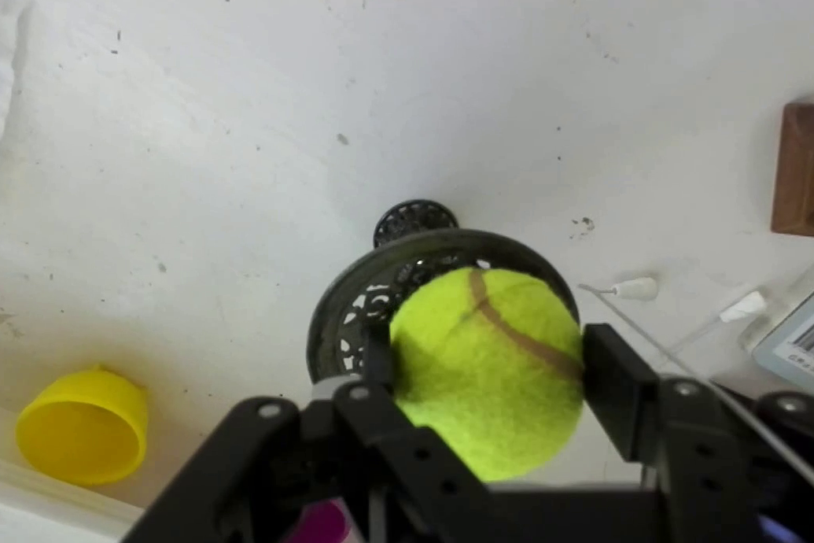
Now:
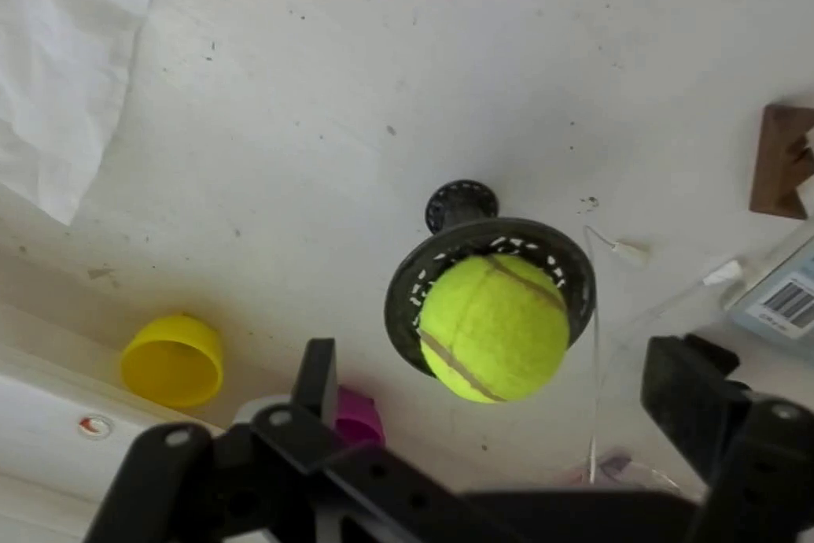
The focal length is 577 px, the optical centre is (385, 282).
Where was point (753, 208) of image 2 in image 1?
[774, 227]
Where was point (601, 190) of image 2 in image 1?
[594, 209]
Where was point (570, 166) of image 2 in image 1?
[558, 180]
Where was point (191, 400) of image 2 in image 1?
[105, 475]
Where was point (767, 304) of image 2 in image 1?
[797, 342]
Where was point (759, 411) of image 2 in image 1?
on the gripper
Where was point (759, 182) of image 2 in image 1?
[781, 196]
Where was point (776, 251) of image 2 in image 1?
[805, 279]
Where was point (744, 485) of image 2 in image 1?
on the gripper
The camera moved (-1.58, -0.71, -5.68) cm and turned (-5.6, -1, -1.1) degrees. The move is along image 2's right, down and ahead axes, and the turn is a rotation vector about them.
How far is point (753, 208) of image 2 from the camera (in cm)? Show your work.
Match in image 1: (774, 227)
Lens distortion: small
Without the rotation = (774, 227) rotated by (5.6, 1, 1.1) degrees = (796, 176)
Disparity in x = 796 − 753 = 43 px
Pixels from centre = 796 − 385 = 411 px
Depth = (focal length × move right − pixels from centre × move ahead) / disparity = (577 × (-1.58) − 411 × (-5.68)) / 43 = (-911.66 − (-2334.48)) / 43 = 1422.82 / 43 = 33.1 cm
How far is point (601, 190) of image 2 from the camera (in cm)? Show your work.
Match in image 1: (594, 209)
Lens distortion: small
Without the rotation = (594, 209) rotated by (5.6, 1, 1.1) degrees = (611, 154)
Disparity in y = 154 − 190 = -36 px
Pixels from centre = 154 − 282 = -128 px
Depth = (focal length × move down − pixels from centre × move ahead) / disparity = (577 × (-0.71) − (-128) × (-5.68)) / (-36) = (-409.67 − 727.04) / (-36) = -1136.71 / (-36) = 31.6 cm
